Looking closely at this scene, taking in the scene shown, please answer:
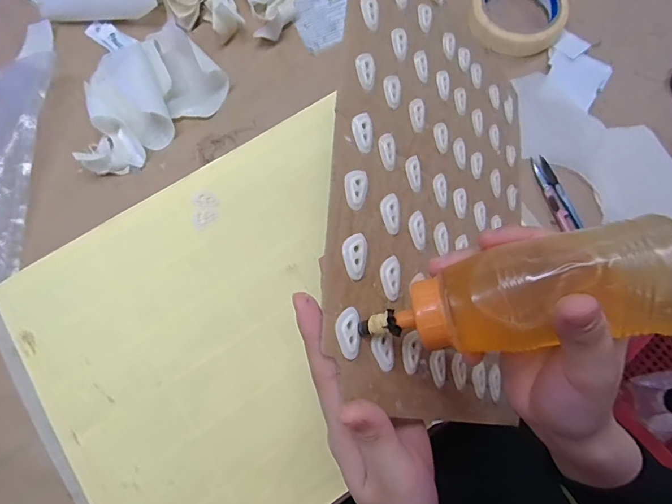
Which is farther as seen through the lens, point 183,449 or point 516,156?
point 516,156

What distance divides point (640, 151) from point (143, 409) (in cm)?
52.4

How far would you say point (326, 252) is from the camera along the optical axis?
0.758ft

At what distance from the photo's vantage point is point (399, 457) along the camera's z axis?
0.215 m

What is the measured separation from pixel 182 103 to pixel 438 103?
0.854 ft

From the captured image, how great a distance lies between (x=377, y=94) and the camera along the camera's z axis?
0.288 meters

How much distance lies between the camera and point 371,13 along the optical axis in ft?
0.966

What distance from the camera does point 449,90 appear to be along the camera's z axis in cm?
35.2

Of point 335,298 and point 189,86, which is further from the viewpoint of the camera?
point 189,86

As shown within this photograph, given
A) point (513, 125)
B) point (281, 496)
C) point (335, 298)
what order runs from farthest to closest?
point (513, 125), point (281, 496), point (335, 298)

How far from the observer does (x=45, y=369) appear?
38.0 centimetres

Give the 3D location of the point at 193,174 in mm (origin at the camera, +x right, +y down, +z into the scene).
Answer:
(-139, -75, 431)

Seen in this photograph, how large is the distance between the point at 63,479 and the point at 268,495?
0.165m

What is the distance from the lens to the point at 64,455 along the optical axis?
0.359 metres

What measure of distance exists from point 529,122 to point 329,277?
1.123 ft

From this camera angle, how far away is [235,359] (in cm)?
39.1

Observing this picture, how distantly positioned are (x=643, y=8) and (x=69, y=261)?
0.655 meters

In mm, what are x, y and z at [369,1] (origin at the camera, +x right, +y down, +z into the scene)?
(22, -164, 295)

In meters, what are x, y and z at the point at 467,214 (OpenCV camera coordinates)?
(0.101, -0.028, 0.342)

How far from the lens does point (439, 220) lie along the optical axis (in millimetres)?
314

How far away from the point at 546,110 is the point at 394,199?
28.6 cm

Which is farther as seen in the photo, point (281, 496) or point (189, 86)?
point (189, 86)

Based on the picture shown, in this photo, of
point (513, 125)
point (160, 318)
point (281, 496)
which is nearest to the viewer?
point (281, 496)
